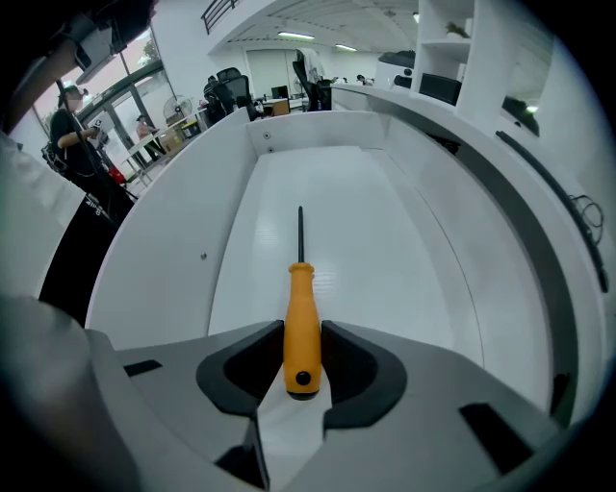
Which of the open white drawer seen at (337, 193) and the screwdriver seen at (300, 322) is at the front, depth-wise? the screwdriver
Need to know the nearer one: the point at (392, 207) or the point at (423, 257). the point at (423, 257)
Q: distance between the screwdriver seen at (300, 322) and the open white drawer seen at (337, 193) (cm)? approx. 15 centimeters
Taking depth into account, what's the distance between the point at (168, 244) and the point at (330, 187) (cm)? approx. 18 centimeters
What distance is the point at (262, 278) from the camera at (cm)? approx. 12 centimeters
Give me the depth of the point at (330, 187). Give it in cm. approx. 18 centimeters
